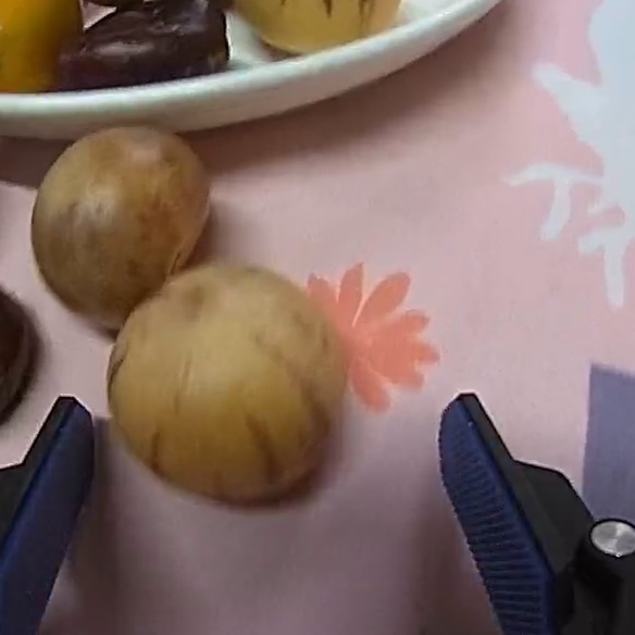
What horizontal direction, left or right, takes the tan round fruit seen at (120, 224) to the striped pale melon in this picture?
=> right
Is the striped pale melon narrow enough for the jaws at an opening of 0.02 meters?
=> no
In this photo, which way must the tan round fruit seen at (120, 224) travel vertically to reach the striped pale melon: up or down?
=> down
